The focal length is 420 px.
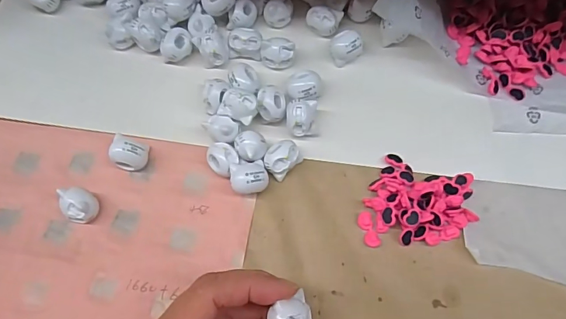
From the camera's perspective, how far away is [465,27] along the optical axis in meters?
0.33

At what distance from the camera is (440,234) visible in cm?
28.0

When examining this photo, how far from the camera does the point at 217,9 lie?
31.8 cm

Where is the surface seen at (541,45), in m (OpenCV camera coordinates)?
(0.198, -0.087, 0.321)

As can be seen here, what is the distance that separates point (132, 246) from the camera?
27.7 centimetres

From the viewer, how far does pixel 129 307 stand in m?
0.26

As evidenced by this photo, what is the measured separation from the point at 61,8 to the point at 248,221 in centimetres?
23.5

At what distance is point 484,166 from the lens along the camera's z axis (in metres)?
0.30

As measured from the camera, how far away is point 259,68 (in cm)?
31.8

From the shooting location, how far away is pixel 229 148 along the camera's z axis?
0.29 metres

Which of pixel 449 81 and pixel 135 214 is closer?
pixel 135 214

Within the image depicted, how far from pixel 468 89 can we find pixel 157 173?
9.39 inches

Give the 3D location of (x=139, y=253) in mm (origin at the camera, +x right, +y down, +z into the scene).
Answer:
(-94, 62, 274)

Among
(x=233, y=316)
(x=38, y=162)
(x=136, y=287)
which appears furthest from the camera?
(x=38, y=162)

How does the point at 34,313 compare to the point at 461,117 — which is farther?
the point at 461,117

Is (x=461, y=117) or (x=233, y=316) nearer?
(x=233, y=316)

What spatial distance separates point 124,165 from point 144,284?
3.22 inches

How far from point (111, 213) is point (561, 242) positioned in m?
0.30

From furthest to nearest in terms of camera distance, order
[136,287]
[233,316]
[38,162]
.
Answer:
[38,162]
[136,287]
[233,316]

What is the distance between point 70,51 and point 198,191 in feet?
0.51

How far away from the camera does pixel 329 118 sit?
31.4 centimetres

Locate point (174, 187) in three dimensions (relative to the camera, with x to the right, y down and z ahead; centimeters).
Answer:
(-7.7, 2.0, 29.5)

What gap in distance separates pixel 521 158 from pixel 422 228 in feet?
0.31
